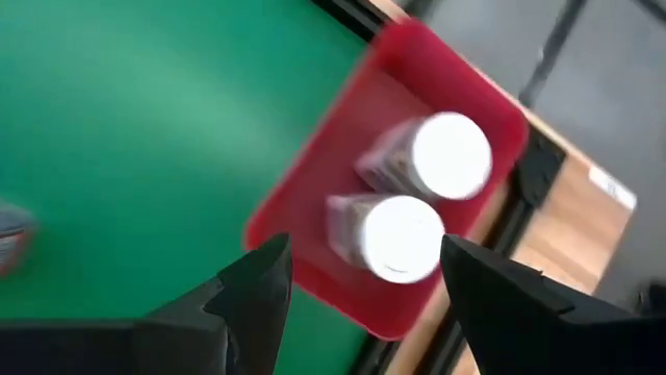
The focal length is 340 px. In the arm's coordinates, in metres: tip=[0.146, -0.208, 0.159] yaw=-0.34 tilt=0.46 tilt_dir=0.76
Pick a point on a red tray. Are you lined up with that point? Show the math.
Red tray: pixel (311, 208)
Spot straight below the gripper: (304, 223)
Offset right in the picture ~ 0.006 m
Offset up in the picture ~ 0.011 m
Picture right, in the arm's axes = (cos(yaw), sin(yaw)) = (cos(-0.34), sin(-0.34)) = (0.943, -0.333)
Picture up, in the arm's axes = (-sin(yaw), cos(yaw)) = (0.333, 0.943)
Move = offset right * picture right + offset up * picture up = 0.006 * (0.943, -0.333) + 0.011 * (0.333, 0.943) = (0.009, 0.008) m
New position = tip + move = (0.146, -0.208) + (0.009, 0.008) = (0.155, -0.200) m
Distance to move = sqrt(0.009**2 + 0.008**2) = 0.012 m
Lined up (within 0.02 m)? 0.012 < 0.02, so yes
